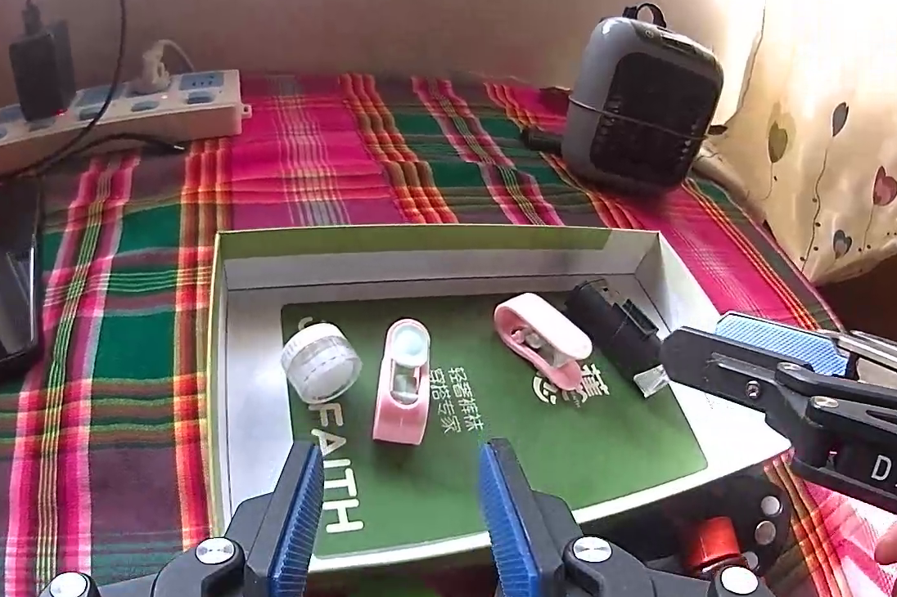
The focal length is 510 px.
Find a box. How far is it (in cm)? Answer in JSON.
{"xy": [610, 449], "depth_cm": 20.3}
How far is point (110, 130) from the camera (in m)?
0.29
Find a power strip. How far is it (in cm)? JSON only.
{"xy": [196, 106], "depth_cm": 30.6}
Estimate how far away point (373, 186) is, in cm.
30.7
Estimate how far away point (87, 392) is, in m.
0.18
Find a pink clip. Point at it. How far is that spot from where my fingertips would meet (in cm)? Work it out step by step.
Where the fingertips would meet: at (396, 455), depth ≈ 13.1 cm
Pink clip: at (532, 327), depth ≈ 21.4 cm
Ahead = object depth - fingertip depth = 21.4 - 13.1 = 8.3 cm
Right of the fingertips ≈ 5.9 cm
Down from the fingertips ≈ -3.4 cm
Total distance = √(ahead² + right² + down²) = √(8.3² + 5.9² + (-3.4)²) = 10.7 cm
